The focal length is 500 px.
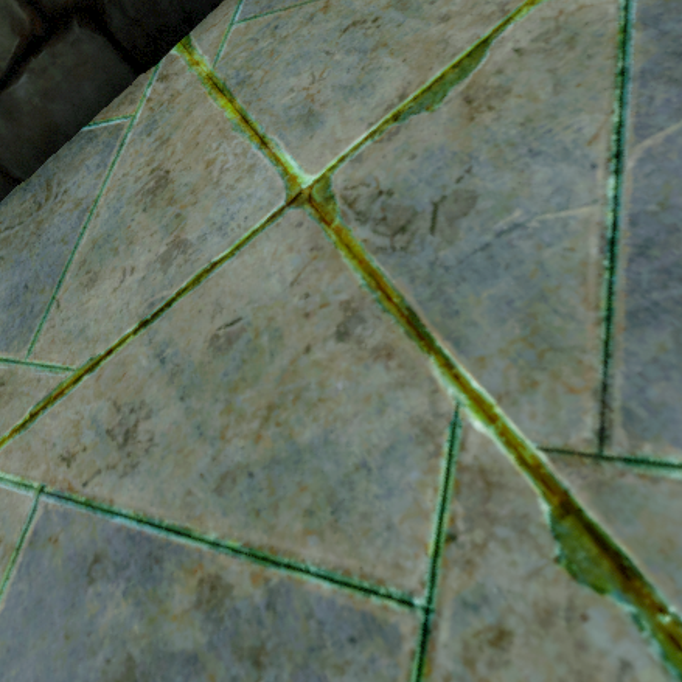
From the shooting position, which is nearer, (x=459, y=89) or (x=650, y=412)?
(x=650, y=412)

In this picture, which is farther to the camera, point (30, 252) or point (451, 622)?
point (30, 252)

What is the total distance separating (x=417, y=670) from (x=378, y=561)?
11 centimetres

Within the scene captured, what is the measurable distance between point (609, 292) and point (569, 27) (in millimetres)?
458

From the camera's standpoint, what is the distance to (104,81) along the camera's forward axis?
1.22 m

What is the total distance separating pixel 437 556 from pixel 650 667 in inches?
7.6

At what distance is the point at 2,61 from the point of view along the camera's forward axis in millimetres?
1087

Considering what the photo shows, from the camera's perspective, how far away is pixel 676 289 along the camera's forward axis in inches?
22.0

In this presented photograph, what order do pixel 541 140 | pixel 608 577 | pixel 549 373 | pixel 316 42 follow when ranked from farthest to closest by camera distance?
pixel 316 42, pixel 541 140, pixel 549 373, pixel 608 577

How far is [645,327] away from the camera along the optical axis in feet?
1.81

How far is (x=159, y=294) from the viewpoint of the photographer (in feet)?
2.83

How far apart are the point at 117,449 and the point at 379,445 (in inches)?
16.5

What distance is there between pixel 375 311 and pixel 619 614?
1.39ft

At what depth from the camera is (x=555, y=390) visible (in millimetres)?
551

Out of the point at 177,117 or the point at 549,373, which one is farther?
the point at 177,117

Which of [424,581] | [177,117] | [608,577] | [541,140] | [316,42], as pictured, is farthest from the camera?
[177,117]

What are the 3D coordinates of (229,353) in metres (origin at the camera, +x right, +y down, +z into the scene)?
(-0.17, 0.02, 0.74)

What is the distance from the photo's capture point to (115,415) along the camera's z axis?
30.2 inches

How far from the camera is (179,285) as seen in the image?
853mm

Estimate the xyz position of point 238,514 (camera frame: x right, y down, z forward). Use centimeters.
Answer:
(-13, 22, 61)

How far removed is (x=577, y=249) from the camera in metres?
0.62

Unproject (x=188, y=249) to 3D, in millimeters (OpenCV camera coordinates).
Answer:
(-274, -161, 887)

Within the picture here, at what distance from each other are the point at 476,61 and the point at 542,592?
0.77 meters
